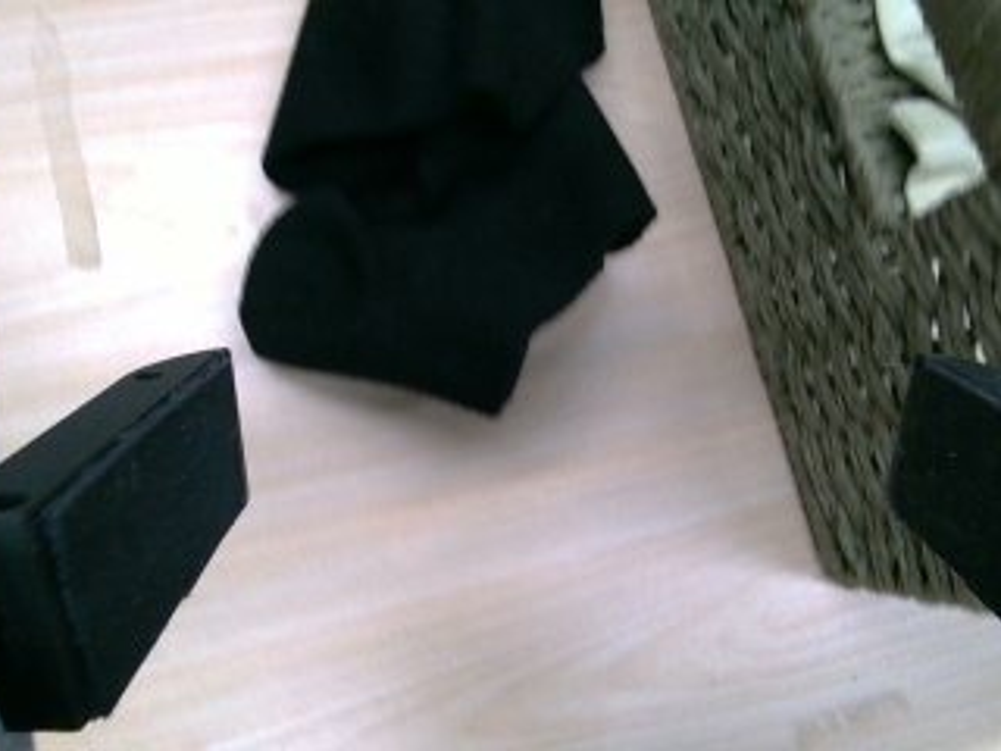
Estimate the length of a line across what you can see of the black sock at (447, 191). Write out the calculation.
Physical span ≈ 12.5 cm
Endpoints: (263, 161), (649, 224)
Span in the image = √((649 - 263)² + (224 - 161)²) = 391 px
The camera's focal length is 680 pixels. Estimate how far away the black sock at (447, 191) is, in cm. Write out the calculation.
Distance = focal length × physical span / span in the image = 680 × 12.5 / 391 = 21.7 cm
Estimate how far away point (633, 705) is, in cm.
20.1
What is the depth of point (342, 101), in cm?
22.0
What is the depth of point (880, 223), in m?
0.160
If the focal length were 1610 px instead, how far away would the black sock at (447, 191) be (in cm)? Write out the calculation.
Distance = focal length × physical span / span in the image = 1610 × 12.5 / 391 = 51.5 cm
